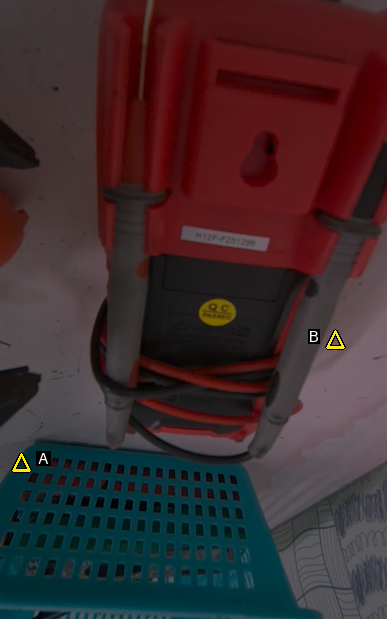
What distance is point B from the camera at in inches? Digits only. 7.7
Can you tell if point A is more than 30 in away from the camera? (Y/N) N.
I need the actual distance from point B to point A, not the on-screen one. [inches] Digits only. 10.3
